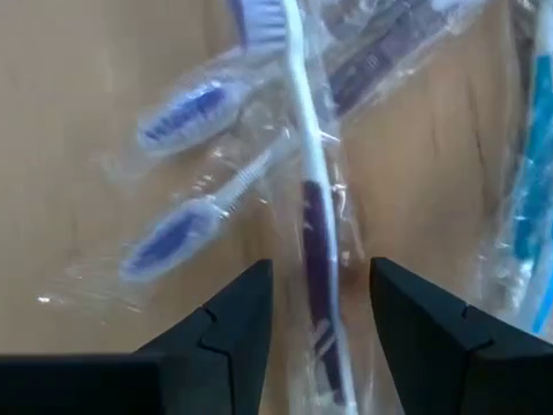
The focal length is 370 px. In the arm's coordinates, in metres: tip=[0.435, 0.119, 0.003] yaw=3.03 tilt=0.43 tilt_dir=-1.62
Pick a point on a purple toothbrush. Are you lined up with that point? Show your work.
Purple toothbrush: pixel (312, 248)
Where the gripper would land: (327, 270)
Gap right in the image ≈ -0.005 m
Gap up in the image ≈ 0.007 m
Image right, in the arm's axes = (cos(yaw), sin(yaw)) = (cos(3.03), sin(3.03)) = (-0.994, 0.111)
Image up, in the arm's axes = (-sin(yaw), cos(yaw)) = (-0.111, -0.994)
Move = gap right × image right + gap up × image up = -0.005 × (-0.994, 0.111) + 0.007 × (-0.111, -0.994) = (0.004, -0.008) m
Target = tip + move = (0.435, 0.119) + (0.004, -0.008) = (0.439, 0.111) m
Distance to move = √(0.004² + (-0.008)²) = 0.009 m
Lined up (within 0.02 m)? 0.009 < 0.02, so yes
